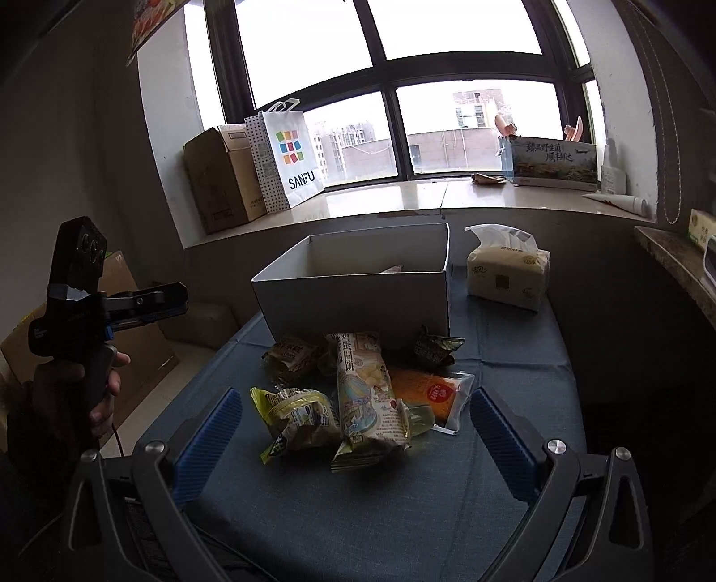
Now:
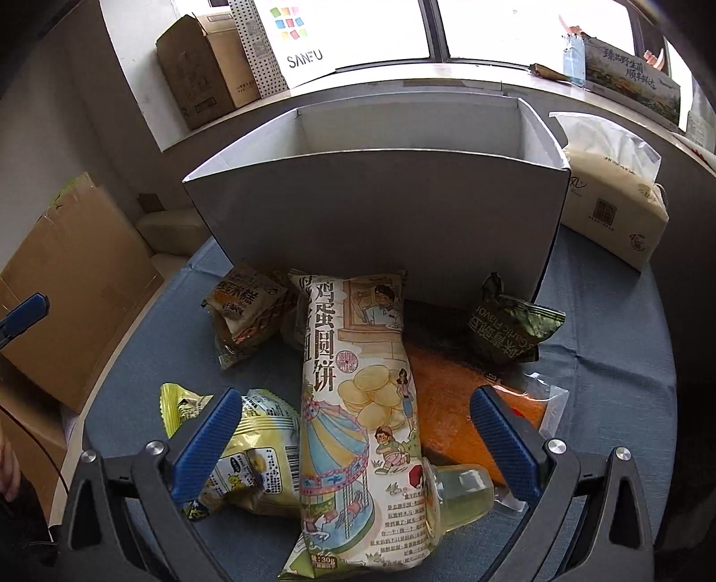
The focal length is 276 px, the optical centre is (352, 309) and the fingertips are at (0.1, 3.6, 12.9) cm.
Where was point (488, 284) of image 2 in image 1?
[421, 330]
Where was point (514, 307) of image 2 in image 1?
[435, 339]
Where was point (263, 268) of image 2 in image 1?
[301, 336]
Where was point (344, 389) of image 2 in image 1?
[358, 371]
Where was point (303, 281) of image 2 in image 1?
[333, 335]
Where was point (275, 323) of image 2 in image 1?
[313, 363]
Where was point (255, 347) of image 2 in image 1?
[300, 378]
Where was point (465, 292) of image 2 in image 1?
[412, 338]
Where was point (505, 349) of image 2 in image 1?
[434, 359]
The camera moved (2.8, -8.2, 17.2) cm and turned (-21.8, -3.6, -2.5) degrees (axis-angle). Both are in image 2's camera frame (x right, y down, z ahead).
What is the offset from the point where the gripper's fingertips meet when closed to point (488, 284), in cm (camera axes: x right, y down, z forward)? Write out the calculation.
Match in image 1: (421, 330)
Lens distortion: small
With the camera's turn undone = (421, 330) rotated by (21.8, 3.6, 2.5) degrees = (445, 225)
Shift in y = 225 - 284 = -59 px
Pixels from centre = 225 - 309 = -84 px
Depth = (focal length * move down - pixels from centre * move ahead) / shift = (276 * (-8.2) - (-84) * 17.2) / (-59) = (-2263.2 - (-1444.8)) / (-59) = -818.4 / (-59) = 13.9 cm
Right of the camera ≈ 7.5 cm
Down from the camera ≈ -1.4 cm
From the fingertips = (right, down, depth) - fingertips = (7.5, -1.4, 13.9) - (0.1, 3.6, 12.9) = (7.4, -5.0, 1.0) cm
Is that point where the fingertips would close? no
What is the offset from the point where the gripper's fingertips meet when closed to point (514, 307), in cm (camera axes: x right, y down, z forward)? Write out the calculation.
Match in image 1: (435, 339)
Lens distortion: large, but it mostly cancels out here
With the camera's turn undone = (435, 339) rotated by (21.8, 3.6, 2.5) degrees = (458, 236)
Shift in y = 236 - 307 = -71 px
Pixels from centre = 236 - 309 = -73 px
Depth = (focal length * move down - pixels from centre * move ahead) / shift = (276 * (-8.2) - (-73) * 17.2) / (-71) = (-2263.2 - (-1255.6)) / (-71) = -1007.6 / (-71) = 14.2 cm
Right of the camera ≈ 9.5 cm
Down from the camera ≈ -0.1 cm
From the fingertips = (right, down, depth) - fingertips = (9.5, -0.1, 14.2) - (0.1, 3.6, 12.9) = (9.4, -3.7, 1.3) cm
Is that point where the fingertips would close? no
